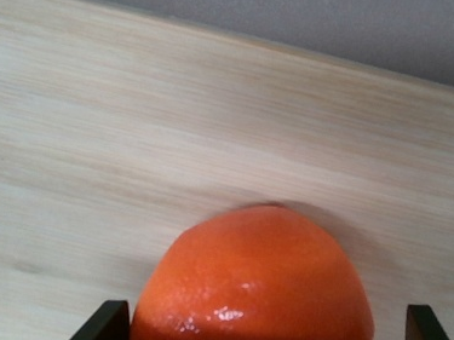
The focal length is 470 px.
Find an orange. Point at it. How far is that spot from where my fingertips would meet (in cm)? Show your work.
Where the fingertips would meet: at (268, 330), depth ≈ 16.4 cm
Orange: at (252, 329), depth ≈ 12.4 cm
Forward = object depth - fingertip depth = 12.4 - 16.4 = -4.0 cm
Right of the fingertips ≈ -0.2 cm
Down from the fingertips ≈ -1.5 cm
Distance = √(forward² + right² + down²) = √((-4.0)² + (-0.2)² + (-1.5)²) = 4.3 cm
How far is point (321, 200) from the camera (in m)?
0.170
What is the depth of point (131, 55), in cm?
16.0
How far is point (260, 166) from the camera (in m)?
0.168
